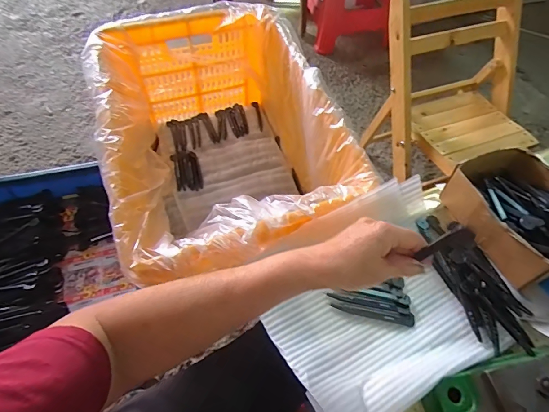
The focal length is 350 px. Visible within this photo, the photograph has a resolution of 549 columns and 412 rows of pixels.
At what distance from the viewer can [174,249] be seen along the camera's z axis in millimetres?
425

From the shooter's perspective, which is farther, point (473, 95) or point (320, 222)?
point (473, 95)

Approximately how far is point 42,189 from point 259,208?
51.4 cm

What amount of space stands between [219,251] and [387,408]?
23.6cm

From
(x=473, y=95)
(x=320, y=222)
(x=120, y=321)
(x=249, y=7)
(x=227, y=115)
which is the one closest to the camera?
(x=120, y=321)

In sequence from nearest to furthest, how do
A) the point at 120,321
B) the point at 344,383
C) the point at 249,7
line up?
the point at 120,321 < the point at 344,383 < the point at 249,7

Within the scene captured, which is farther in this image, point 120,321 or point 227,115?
point 227,115

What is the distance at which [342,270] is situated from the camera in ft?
1.05

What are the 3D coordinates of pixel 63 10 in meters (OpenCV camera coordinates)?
(-0.940, -0.872, 1.543)

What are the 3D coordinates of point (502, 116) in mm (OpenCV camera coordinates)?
(646, -256, 979)

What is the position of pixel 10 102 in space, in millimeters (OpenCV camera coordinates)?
(-997, -392, 1330)

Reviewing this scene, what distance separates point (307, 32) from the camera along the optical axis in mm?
1610

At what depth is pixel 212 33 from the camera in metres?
0.70

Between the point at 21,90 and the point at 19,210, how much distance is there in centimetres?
93.8

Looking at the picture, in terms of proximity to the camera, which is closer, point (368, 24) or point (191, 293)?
point (191, 293)

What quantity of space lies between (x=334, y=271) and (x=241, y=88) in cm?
64.3

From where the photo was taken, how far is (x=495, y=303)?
0.42 metres

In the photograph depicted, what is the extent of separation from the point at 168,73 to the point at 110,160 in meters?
0.34

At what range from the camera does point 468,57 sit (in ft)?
4.95

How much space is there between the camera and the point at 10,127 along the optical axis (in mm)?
1237

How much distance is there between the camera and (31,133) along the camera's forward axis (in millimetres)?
1270

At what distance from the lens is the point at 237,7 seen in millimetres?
678

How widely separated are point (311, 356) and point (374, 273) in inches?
4.87
